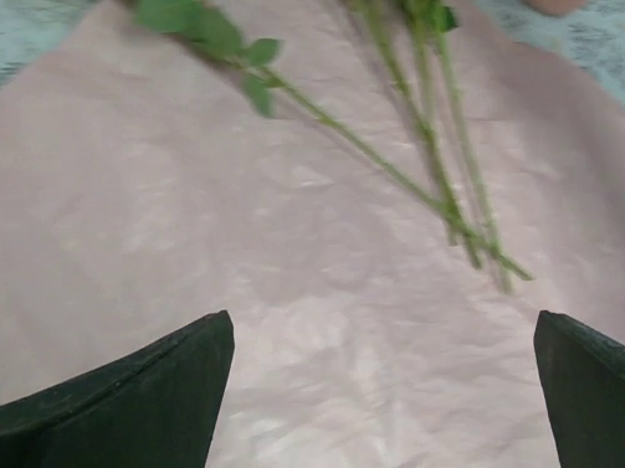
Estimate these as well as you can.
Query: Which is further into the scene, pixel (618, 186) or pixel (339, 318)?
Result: pixel (618, 186)
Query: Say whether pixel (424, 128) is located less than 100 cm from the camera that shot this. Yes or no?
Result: Yes
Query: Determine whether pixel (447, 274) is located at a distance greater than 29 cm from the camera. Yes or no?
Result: Yes
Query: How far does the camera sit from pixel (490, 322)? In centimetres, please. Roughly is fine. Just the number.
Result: 43
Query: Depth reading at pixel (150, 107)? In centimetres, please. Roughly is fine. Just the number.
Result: 41
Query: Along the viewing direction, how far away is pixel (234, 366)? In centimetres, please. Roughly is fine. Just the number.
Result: 36
